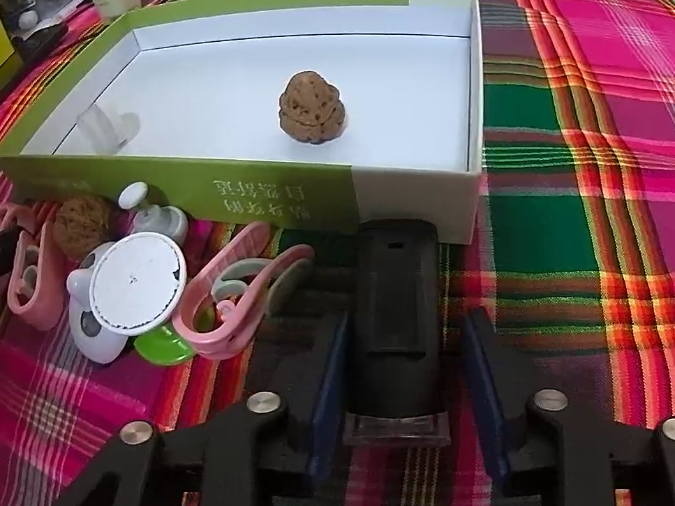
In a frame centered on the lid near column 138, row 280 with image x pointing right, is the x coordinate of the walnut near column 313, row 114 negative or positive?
positive
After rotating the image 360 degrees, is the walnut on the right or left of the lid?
right
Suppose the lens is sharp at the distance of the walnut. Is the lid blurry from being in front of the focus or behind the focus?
in front of the focus
